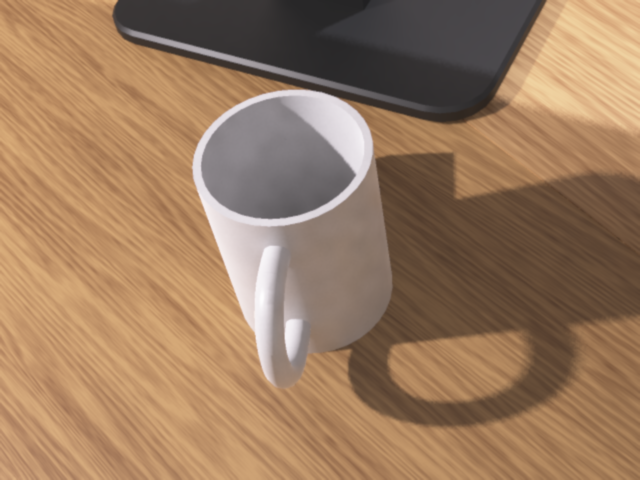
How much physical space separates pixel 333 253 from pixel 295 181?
0.066 metres

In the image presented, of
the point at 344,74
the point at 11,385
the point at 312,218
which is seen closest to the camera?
the point at 312,218

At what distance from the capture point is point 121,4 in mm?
539

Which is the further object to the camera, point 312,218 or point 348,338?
point 348,338

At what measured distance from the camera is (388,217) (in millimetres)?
437

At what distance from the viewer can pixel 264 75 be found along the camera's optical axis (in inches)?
19.57

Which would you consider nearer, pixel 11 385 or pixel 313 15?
pixel 11 385

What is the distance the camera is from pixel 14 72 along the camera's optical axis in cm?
53.4

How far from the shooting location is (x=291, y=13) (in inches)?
20.25

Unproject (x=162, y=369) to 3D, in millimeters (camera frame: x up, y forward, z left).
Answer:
(-53, 405, 65)

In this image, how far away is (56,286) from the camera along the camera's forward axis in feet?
1.442

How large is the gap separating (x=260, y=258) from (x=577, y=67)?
21.1 cm

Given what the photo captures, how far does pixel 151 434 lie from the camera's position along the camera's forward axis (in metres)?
0.388

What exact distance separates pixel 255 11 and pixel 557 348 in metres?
0.247

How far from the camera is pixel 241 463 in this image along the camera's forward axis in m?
0.374

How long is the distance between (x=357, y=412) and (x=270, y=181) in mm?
101

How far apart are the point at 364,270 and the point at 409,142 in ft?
0.358

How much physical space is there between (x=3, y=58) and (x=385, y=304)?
27.5 cm

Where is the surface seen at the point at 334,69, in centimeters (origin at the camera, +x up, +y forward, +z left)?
(8.4, 48.4, -0.7)

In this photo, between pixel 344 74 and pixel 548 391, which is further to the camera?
pixel 344 74

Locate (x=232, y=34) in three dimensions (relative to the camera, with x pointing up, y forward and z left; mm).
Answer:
(107, 511, 45)

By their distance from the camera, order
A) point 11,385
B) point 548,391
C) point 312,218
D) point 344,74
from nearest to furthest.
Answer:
1. point 312,218
2. point 548,391
3. point 11,385
4. point 344,74

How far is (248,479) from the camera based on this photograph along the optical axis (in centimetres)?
37.0
